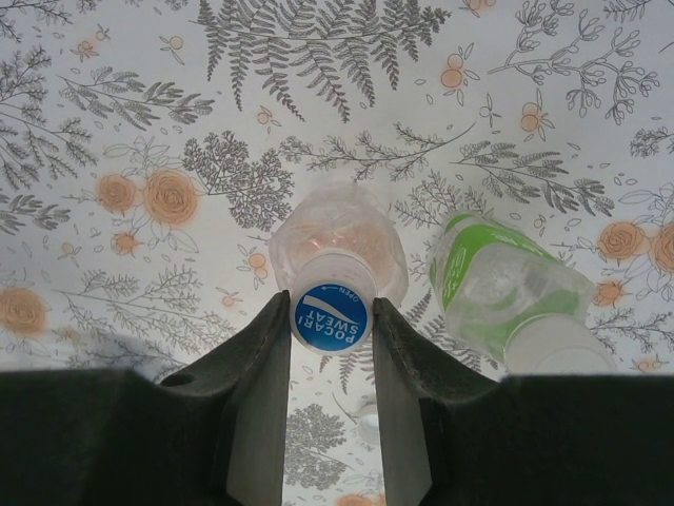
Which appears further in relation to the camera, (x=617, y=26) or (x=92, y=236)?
(x=92, y=236)

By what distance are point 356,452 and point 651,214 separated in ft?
0.944

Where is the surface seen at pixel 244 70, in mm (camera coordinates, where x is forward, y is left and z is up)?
(272, 62, 120)

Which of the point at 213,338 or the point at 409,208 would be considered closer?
the point at 409,208

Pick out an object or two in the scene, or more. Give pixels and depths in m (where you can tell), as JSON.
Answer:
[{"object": "blue cap", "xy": [332, 319], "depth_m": 0.133}, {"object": "clear bottle", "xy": [337, 246]}, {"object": "green bottle", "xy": [495, 278], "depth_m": 0.179}]

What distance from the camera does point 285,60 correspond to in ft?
0.880

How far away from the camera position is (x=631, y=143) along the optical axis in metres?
0.264

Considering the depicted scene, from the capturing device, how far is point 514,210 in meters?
0.282

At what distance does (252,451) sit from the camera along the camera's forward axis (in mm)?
67

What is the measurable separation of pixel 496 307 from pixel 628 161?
0.175 m

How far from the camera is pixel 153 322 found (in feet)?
1.098

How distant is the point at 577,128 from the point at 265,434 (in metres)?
0.275

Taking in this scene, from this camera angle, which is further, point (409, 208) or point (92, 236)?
point (92, 236)

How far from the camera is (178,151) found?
0.957 feet

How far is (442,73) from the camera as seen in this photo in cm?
26.2

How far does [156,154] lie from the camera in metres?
0.294

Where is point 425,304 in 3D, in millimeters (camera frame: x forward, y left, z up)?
(308, -65, -39)

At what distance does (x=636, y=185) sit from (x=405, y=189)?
15.1 centimetres
